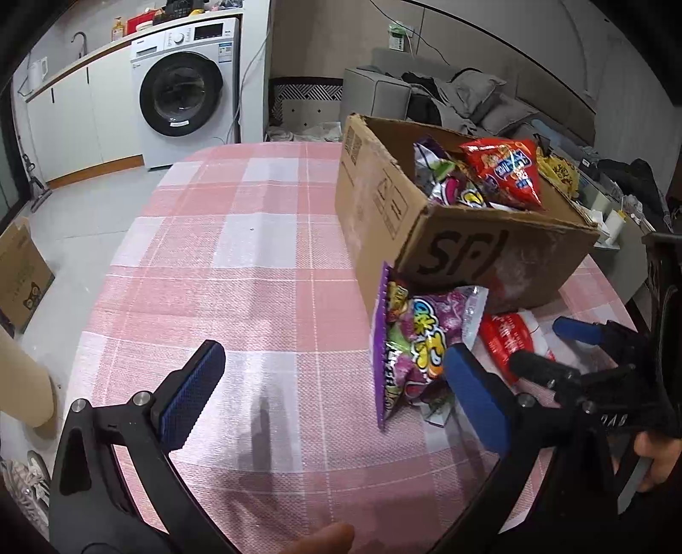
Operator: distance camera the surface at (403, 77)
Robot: 1.69 metres
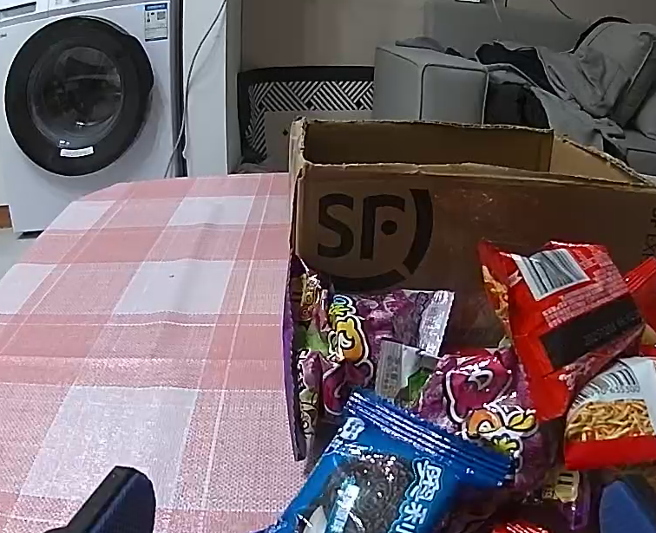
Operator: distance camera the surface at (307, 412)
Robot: 0.28 metres
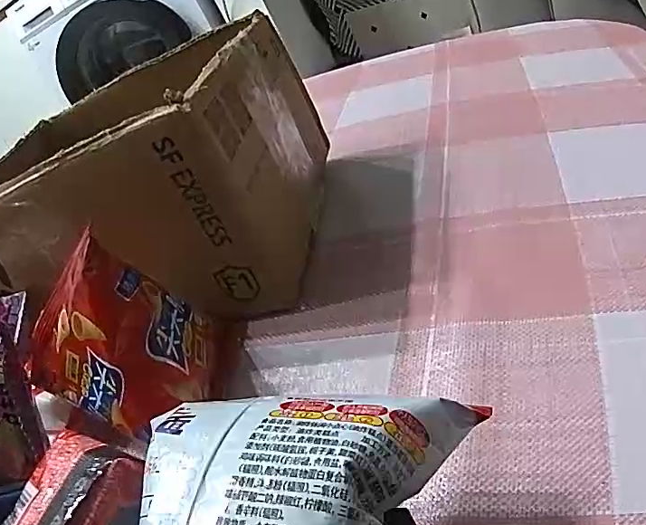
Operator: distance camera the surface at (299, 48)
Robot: 1.91 metres
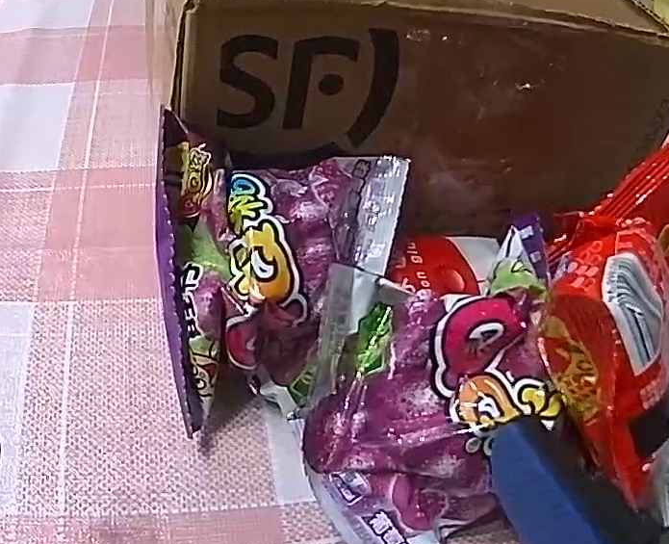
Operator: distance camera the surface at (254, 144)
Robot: 0.21 metres
